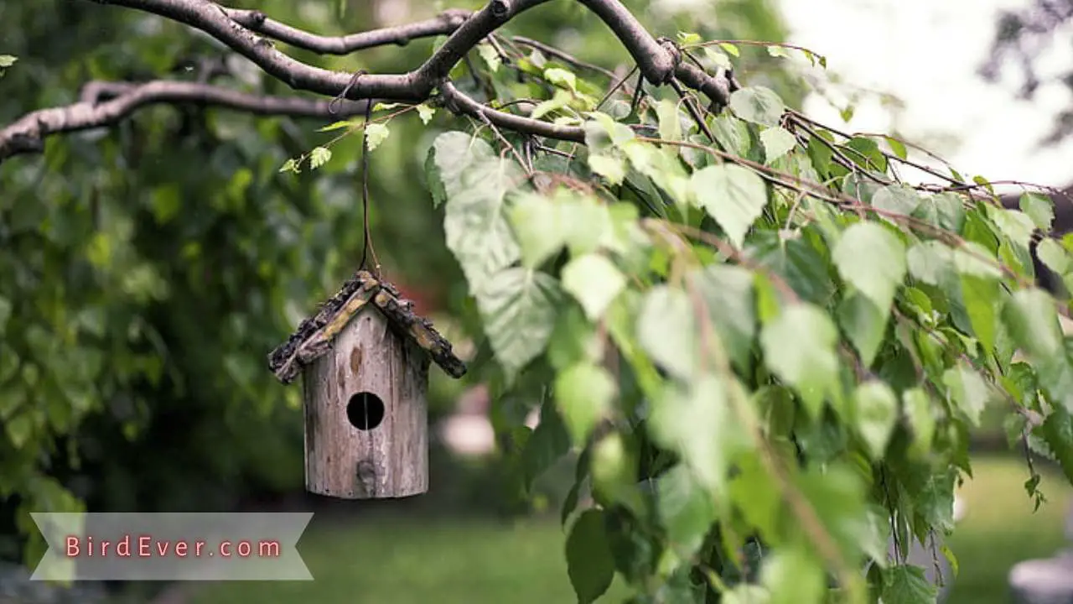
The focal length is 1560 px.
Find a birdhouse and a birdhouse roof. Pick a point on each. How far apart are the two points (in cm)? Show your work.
Birdhouse: pixel (365, 391), depth ~ 119.2 cm
Birdhouse roof: pixel (344, 312), depth ~ 116.9 cm
Offset in the image plane ~ 6.2 cm
Depth offset = 119.2 - 116.9 = 2.3 cm
Straight-line distance = sqrt(offset in the image plane**2 + depth offset**2) = sqrt(6.2**2 + 2.3**2) = 6.6 cm
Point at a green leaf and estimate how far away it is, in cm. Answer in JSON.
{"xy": [475, 205], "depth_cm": 91.3}
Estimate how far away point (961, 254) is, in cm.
91.3
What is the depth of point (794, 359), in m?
0.80
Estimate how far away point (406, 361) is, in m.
1.20
